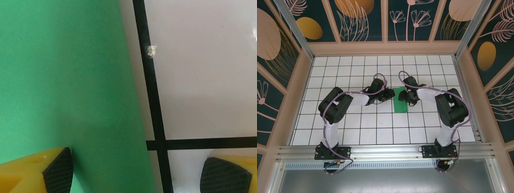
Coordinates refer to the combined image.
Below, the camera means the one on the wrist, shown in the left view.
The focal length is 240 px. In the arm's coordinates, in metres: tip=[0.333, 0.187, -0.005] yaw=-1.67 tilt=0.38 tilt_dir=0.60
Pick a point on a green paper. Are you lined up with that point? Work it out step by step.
Green paper: at (42, 42)
Spot straight below the gripper: (144, 158)
Error right in the image ≈ -0.032 m
Error up in the image ≈ 0.045 m
Image right, in the arm's axes = (cos(yaw), sin(yaw)) = (cos(-1.67), sin(-1.67)) = (-0.099, -0.995)
Image up, in the arm's axes = (-sin(yaw), cos(yaw)) = (0.995, -0.099)
Move = error right × image right + error up × image up = -0.032 × (-0.099, -0.995) + 0.045 × (0.995, -0.099) = (0.048, 0.027) m
Target = tip + move = (0.333, 0.187) + (0.048, 0.027) = (0.381, 0.214) m
Length of the move = √(0.048² + 0.027²) = 0.055 m
Lined up (within 0.02 m)? 0.055 ≥ 0.02, so no
